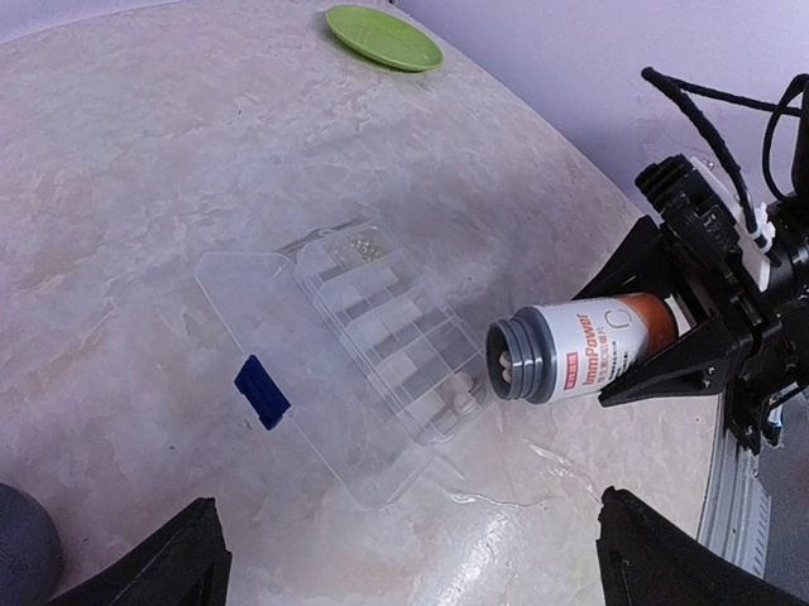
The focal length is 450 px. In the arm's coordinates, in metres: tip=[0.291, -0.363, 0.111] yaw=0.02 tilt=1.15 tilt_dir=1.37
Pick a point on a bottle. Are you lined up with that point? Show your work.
Bottle: at (582, 352)
Where the gripper would land, going straight down: (309, 553)
Error right in the picture ≈ 0.107 m
Error up in the picture ≈ 0.086 m
Picture right, in the arm's axes = (cos(yaw), sin(yaw)) = (cos(0.02), sin(0.02)) = (1.000, 0.020)
Picture up, in the arm's axes = (-sin(yaw), cos(yaw)) = (-0.020, 1.000)
Move = error right × picture right + error up × picture up = 0.107 × (1.000, 0.020) + 0.086 × (-0.020, 1.000) = (0.105, 0.088) m
Target = tip + move = (0.291, -0.363) + (0.105, 0.088) = (0.396, -0.275) m
Distance to move = √(0.105² + 0.088²) = 0.137 m
Lined up (within 0.02 m)? 0.137 ≥ 0.02, so no
